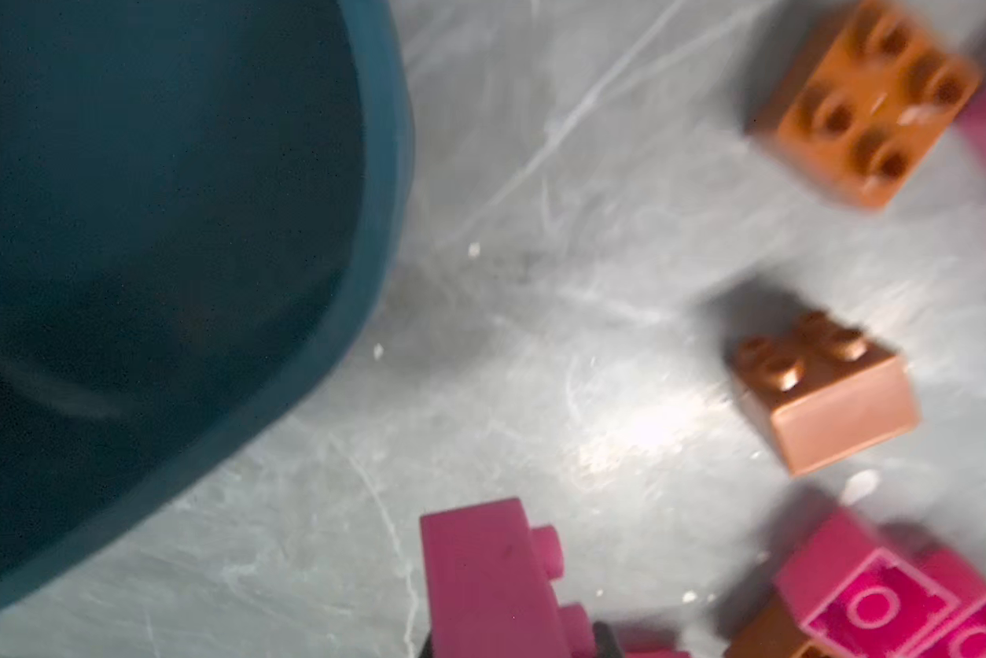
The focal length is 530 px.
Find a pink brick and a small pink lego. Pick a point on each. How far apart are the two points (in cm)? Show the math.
Pink brick: at (511, 646), depth: about 7.6 cm
Small pink lego: at (862, 600), depth: about 15.9 cm
Offset in the image plane: about 10.7 cm
Depth offset = 15.9 - 7.6 = 8.3 cm
Total distance = sqrt(offset in the image plane^2 + depth offset^2) = sqrt(10.7^2 + 8.3^2) = 13.5 cm
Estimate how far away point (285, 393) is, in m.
0.085
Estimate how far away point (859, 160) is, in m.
0.118
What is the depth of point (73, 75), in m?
0.129
